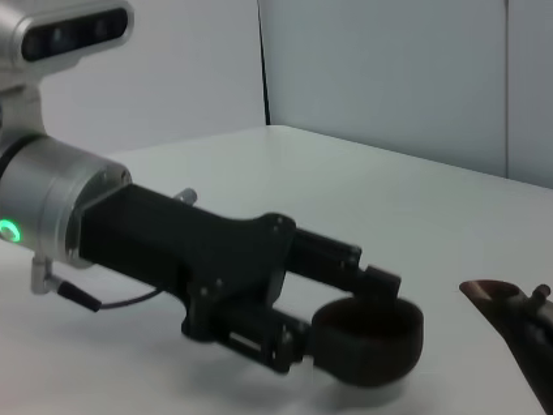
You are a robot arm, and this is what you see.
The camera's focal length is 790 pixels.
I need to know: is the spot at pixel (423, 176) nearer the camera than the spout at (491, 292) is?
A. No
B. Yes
A.

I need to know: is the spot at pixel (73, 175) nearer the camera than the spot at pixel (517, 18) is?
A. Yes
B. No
A.

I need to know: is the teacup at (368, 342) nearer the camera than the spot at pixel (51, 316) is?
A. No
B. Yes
B.

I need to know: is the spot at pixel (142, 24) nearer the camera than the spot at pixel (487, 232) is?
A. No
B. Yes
A.

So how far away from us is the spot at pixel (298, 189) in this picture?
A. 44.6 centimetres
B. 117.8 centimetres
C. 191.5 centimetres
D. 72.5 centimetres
D.

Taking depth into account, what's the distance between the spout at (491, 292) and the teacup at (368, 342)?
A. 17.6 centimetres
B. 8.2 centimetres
B.

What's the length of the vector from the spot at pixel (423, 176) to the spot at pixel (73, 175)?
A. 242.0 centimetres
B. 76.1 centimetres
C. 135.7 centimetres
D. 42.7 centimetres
D.

